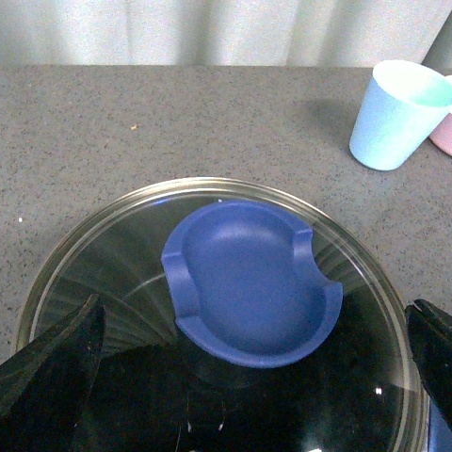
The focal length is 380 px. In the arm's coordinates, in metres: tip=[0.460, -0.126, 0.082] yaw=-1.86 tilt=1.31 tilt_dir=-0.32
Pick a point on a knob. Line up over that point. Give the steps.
Knob: at (247, 282)
Going straight down, the gripper lands at: (240, 336)
Offset right in the image ≈ 0.003 m
Offset up in the image ≈ 0.021 m
Image right, in the arm's axes = (cos(yaw), sin(yaw)) = (cos(-1.86), sin(-1.86)) = (-0.285, -0.958)
Image up, in the arm's axes = (-sin(yaw), cos(yaw)) = (0.958, -0.285)
Move = offset right * image right + offset up * image up = 0.003 * (-0.285, -0.958) + 0.021 * (0.958, -0.285) = (0.019, -0.009) m
Target = tip + move = (0.460, -0.126) + (0.019, -0.009) = (0.479, -0.135) m
Distance to move = sqrt(0.019^2 + (-0.009)^2) = 0.021 m
Lined up already (within 0.02 m)? 0.021 >= 0.02, so no
